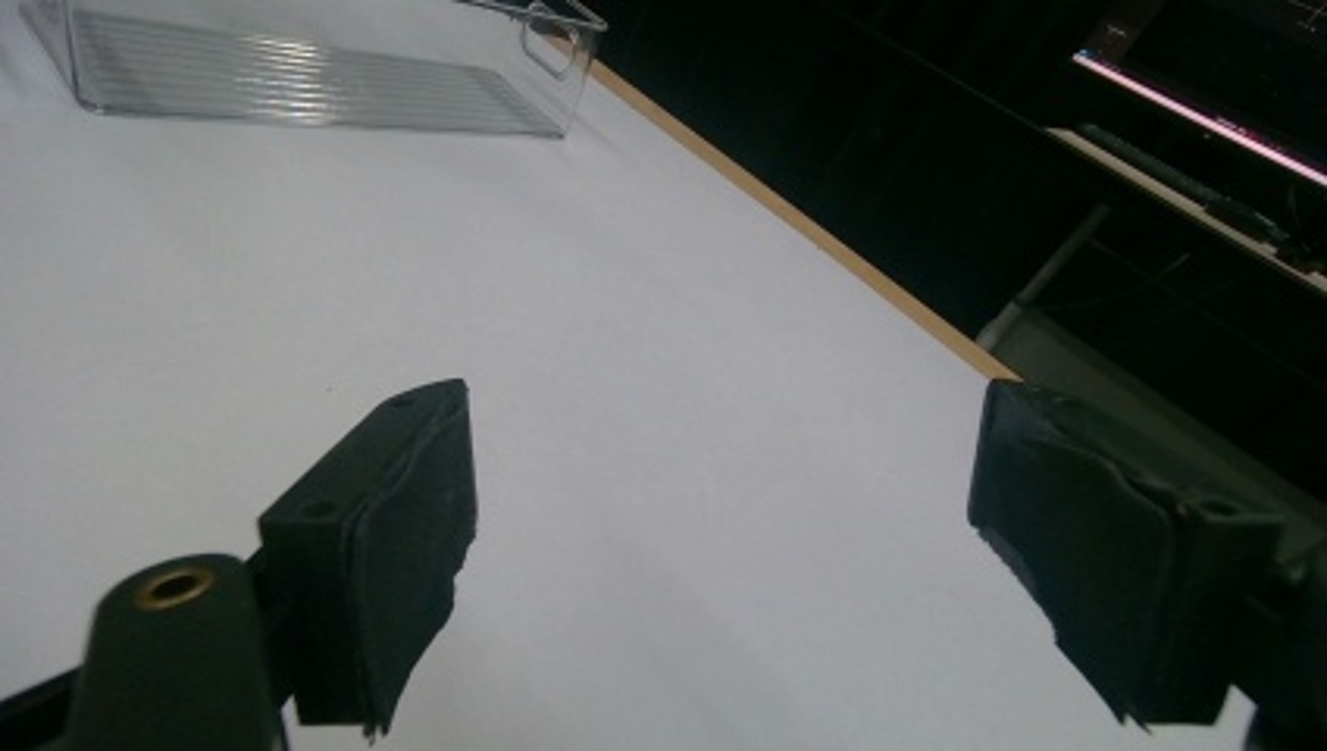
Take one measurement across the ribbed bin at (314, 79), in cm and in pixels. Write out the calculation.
True span ≈ 25.5 cm
Opposite edges: (54, 70), (589, 70)
Span in pixels = 589 - 54 = 535 px
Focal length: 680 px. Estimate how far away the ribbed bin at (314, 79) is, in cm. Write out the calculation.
Distance from the camera = focal length * true span / span in pixels = 680 * 25.5 / 535 = 32.4 cm
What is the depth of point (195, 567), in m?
0.062
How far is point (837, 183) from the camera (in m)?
1.605
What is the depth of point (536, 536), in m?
0.202
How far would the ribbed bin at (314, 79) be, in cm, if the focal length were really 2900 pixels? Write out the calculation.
Distance from the camera = focal length * true span / span in pixels = 2900 * 25.5 / 535 = 138.2 cm
